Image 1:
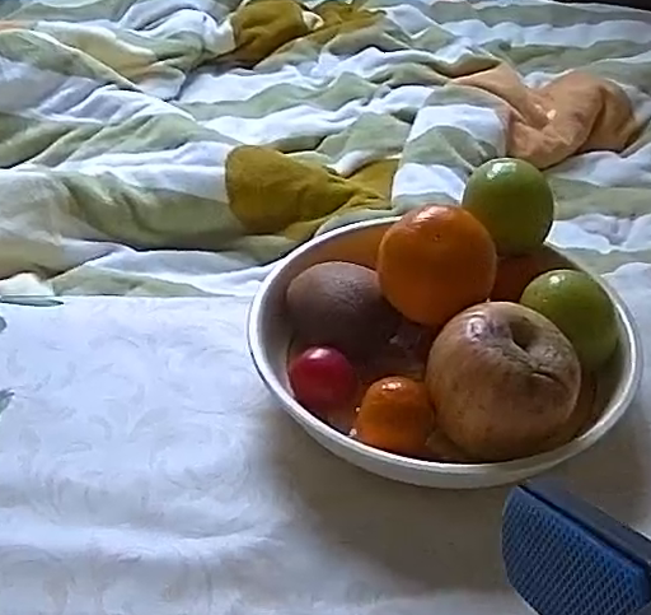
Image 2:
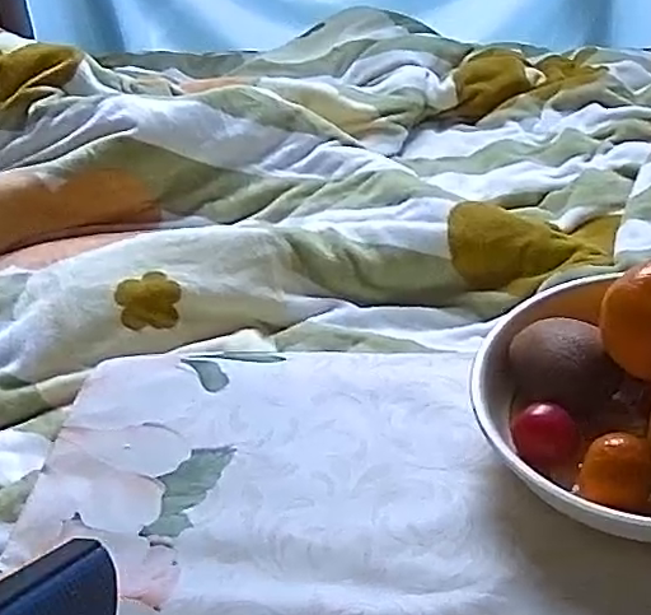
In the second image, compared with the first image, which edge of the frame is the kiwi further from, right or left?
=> Left.
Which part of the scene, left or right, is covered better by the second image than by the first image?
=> Left.
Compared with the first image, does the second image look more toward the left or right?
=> Left.
